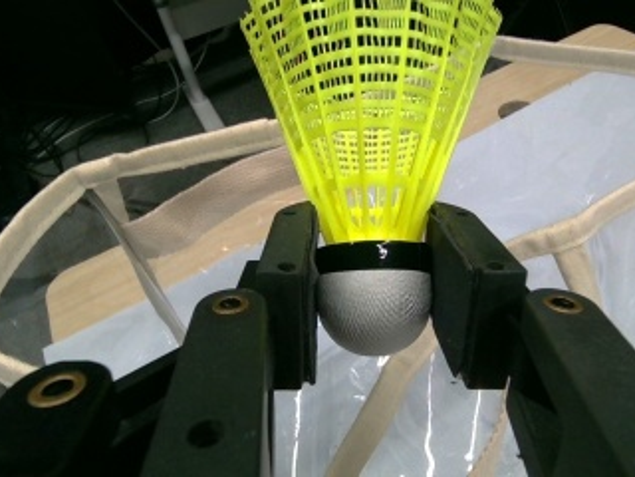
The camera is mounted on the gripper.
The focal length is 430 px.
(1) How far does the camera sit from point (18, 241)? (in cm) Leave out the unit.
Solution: 15.5
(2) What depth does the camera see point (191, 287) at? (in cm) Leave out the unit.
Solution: 38.6
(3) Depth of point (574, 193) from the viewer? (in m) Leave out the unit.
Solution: 0.387
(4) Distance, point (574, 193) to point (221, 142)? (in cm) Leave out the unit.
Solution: 35.1
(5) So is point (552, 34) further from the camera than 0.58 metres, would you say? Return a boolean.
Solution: True
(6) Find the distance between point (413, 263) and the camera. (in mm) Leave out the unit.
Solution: 89
